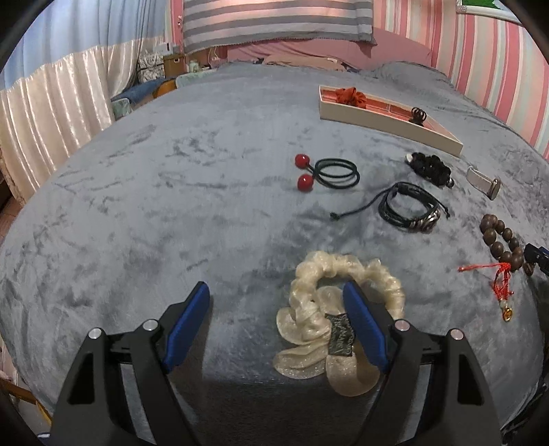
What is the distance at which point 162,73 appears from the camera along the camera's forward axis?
1.413 metres

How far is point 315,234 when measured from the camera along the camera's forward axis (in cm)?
16.2

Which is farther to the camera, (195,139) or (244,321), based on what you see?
(195,139)

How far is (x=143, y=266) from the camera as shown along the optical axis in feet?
0.434

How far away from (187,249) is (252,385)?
0.339ft

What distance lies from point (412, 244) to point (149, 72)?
225.3 cm

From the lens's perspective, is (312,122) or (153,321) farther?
(312,122)

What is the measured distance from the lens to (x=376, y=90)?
0.773 m

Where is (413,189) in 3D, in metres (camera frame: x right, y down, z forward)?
(0.150, -0.038, 0.192)

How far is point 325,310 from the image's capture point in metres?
0.108

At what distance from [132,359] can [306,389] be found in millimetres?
84

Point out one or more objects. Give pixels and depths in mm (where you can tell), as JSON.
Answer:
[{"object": "leather cord bracelet", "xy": [411, 206]}, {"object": "red cord charm", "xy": [501, 281]}, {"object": "brick-patterned tray", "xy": [387, 118], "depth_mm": 313}, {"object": "orange scrunchie", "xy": [350, 94], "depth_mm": 406}, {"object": "cream scrunchie", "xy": [319, 308]}, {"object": "black braided bracelet", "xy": [429, 166]}]

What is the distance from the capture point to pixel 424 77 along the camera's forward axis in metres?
1.026

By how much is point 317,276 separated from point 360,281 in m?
0.030

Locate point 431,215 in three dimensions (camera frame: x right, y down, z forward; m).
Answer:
(0.144, -0.008, 0.155)

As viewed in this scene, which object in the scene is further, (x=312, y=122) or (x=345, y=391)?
(x=312, y=122)

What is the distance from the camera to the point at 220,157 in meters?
0.240

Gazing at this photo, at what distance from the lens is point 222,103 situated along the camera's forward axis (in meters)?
0.427
